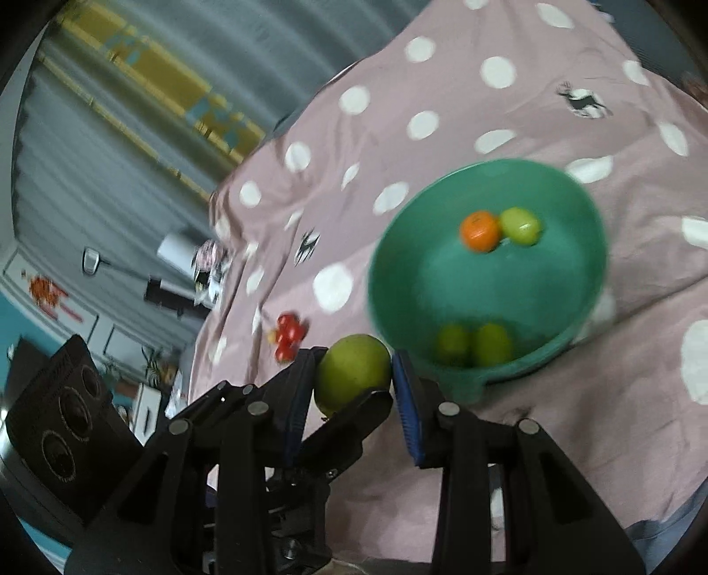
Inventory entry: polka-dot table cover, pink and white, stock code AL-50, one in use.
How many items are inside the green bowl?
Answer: Four items
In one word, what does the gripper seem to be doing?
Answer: Grasping
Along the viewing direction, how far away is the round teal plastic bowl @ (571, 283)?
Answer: I'd estimate 7.0 inches.
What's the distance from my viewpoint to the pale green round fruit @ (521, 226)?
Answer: Somewhere near 8.5 inches.
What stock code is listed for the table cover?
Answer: The stock code listed is AL-50.
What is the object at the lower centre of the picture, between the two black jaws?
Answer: It is a round green fruit.
